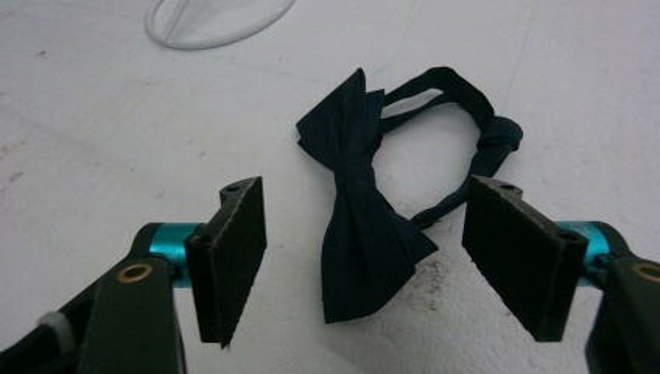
- farther from viewpoint the spot at pixel (355,16) vs the spot at pixel (299,158): The spot at pixel (355,16)
- larger camera distance the spot at pixel (502,123) or the spot at pixel (105,108): The spot at pixel (105,108)
- distance from the spot at pixel (238,346) to the spot at pixel (502,123): 162 mm
- the spot at pixel (379,295) range from camera: 128 mm
- the spot at pixel (238,346) depth: 142 mm
- 3D dist the spot at pixel (355,16) to the spot at pixel (379,295): 208 mm
- camera range to the spot at pixel (318,97): 211 mm
